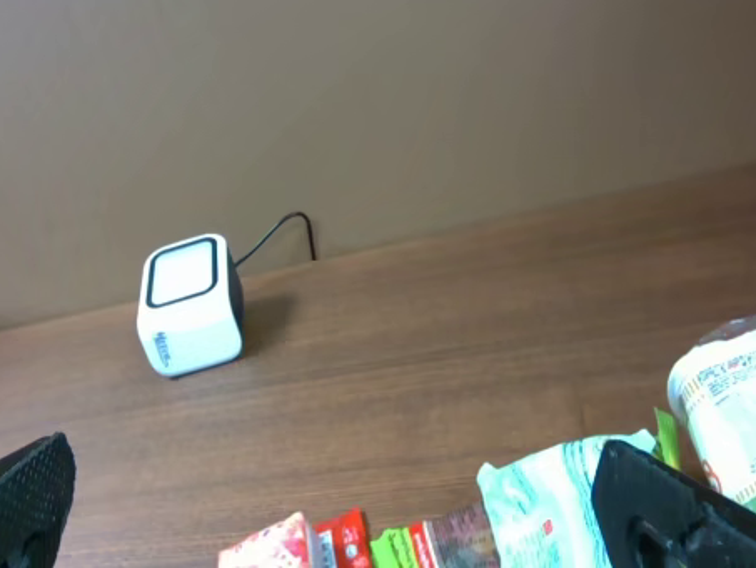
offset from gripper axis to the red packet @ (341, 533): Right by 0.3 centimeters and down by 19.0 centimeters.
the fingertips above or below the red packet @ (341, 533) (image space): Above.
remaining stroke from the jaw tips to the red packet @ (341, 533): 14.1 centimeters.
